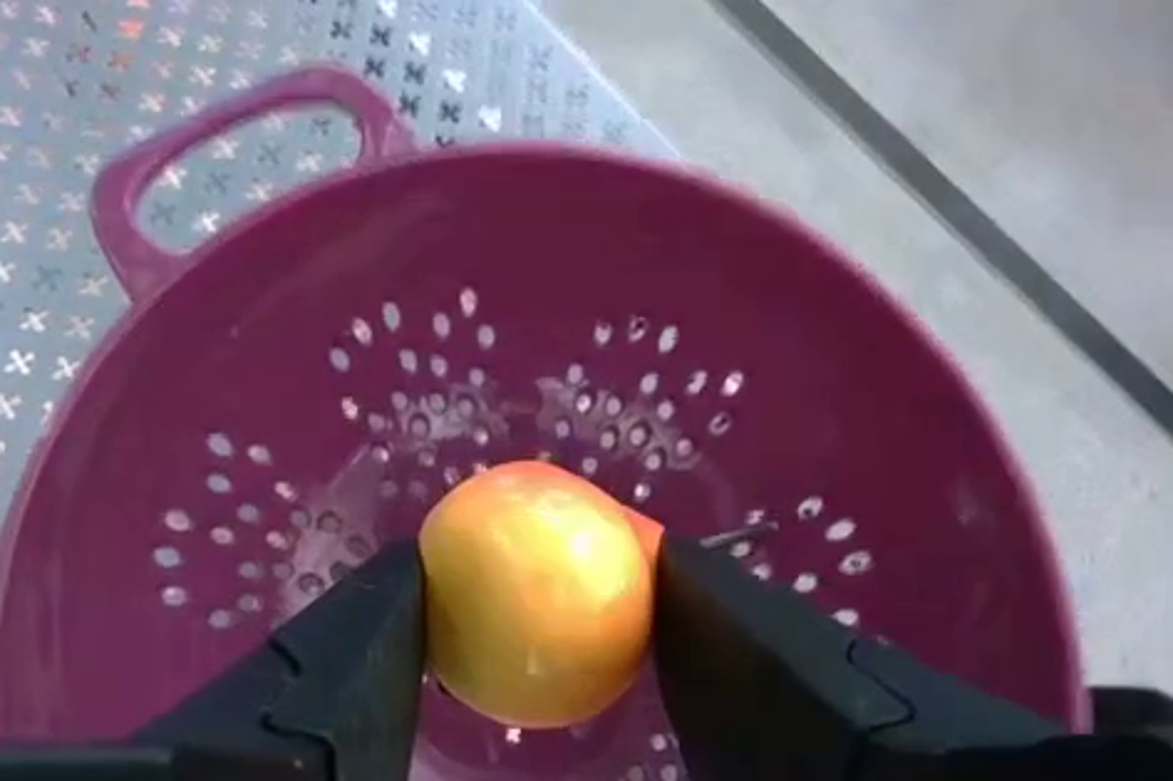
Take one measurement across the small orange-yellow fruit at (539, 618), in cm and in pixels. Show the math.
Actual size: about 3.3 cm
Edge pixels: (528, 461), (547, 726)
Apparent size = sqrt((547 - 528)^2 + (726 - 461)^2) = 266 px
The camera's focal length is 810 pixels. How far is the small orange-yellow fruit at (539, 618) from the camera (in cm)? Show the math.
Distance from the camera = focal length * actual size / apparent size = 810 * 3.3 / 266 = 10.0 cm
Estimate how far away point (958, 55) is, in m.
1.571
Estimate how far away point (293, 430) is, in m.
0.154
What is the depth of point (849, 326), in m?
0.138
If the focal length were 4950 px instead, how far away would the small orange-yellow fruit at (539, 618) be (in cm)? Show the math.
Distance from the camera = focal length * actual size / apparent size = 4950 * 3.3 / 266 = 61.4 cm
